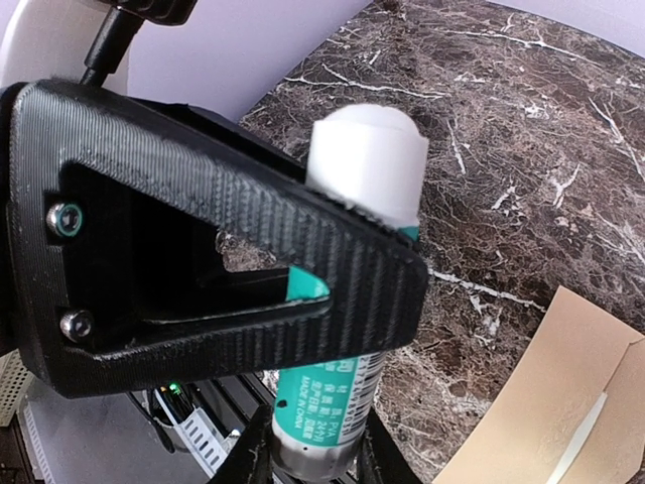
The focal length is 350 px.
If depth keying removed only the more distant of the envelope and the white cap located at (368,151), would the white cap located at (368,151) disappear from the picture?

No.

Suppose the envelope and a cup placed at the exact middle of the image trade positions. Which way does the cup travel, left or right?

Right.

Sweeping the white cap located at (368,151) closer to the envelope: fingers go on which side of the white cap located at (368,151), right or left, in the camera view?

Left.

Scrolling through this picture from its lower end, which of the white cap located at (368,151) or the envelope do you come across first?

The envelope.

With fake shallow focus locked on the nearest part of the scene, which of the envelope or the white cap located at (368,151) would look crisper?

The white cap.

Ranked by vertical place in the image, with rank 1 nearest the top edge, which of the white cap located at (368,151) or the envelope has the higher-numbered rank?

The envelope.

